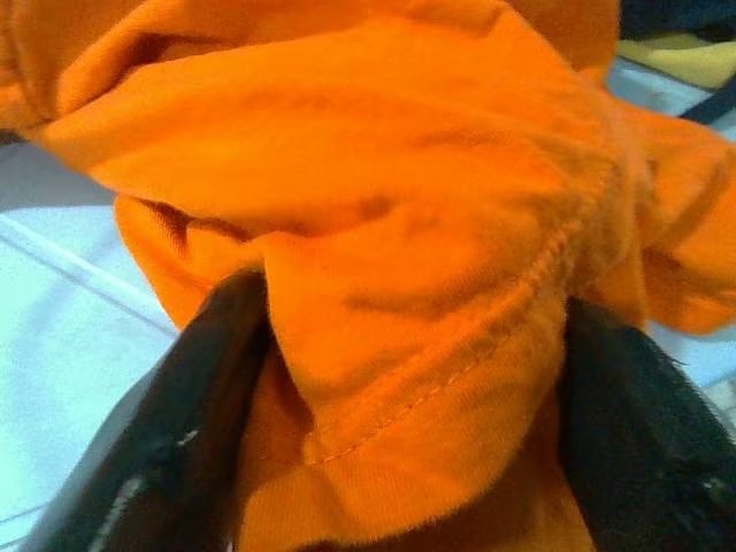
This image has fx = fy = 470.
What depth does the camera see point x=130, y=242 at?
Its depth is about 118 millimeters.
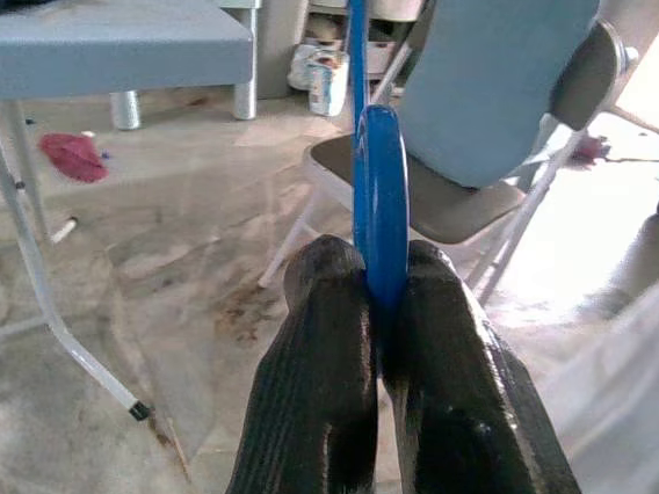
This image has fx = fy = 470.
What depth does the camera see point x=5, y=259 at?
Its depth is about 1077 millimeters.
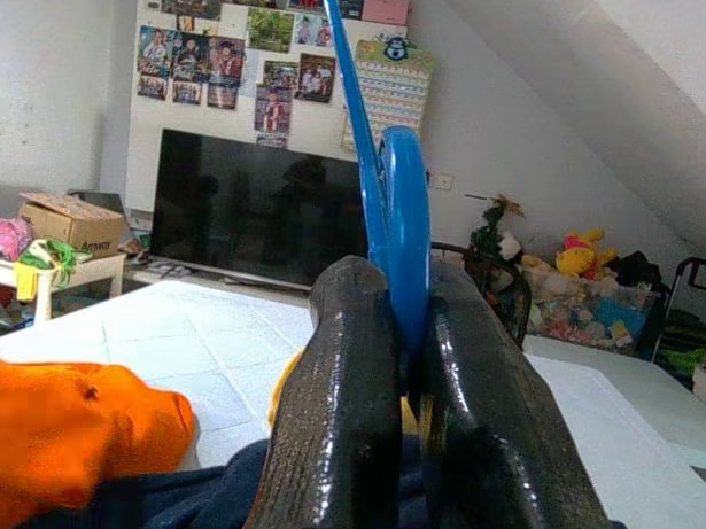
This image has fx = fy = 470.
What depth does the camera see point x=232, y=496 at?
Its depth is about 234 millimeters.
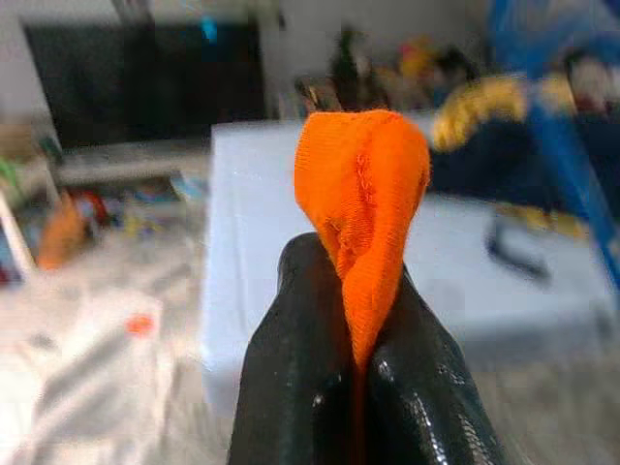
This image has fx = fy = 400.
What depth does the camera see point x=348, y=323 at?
Its depth is about 62 millimeters.
